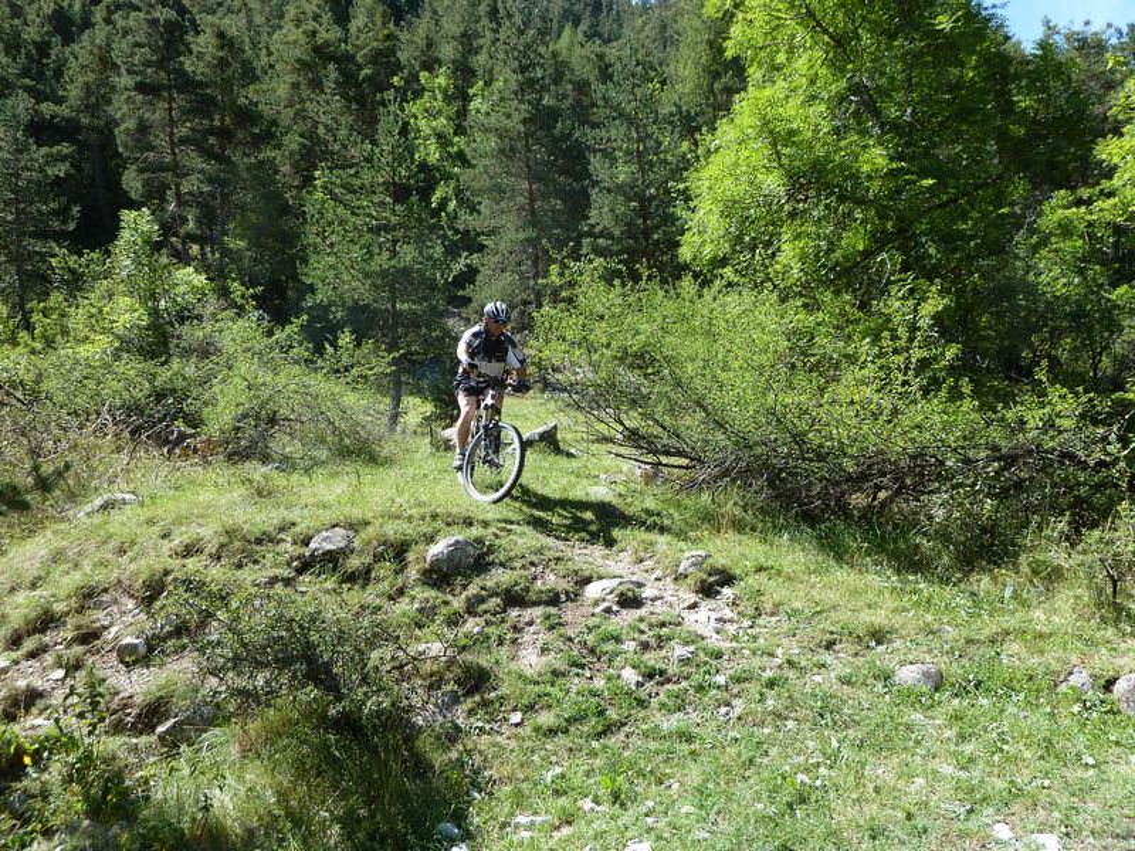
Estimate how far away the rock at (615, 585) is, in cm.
465.0
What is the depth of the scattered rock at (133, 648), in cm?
440.0
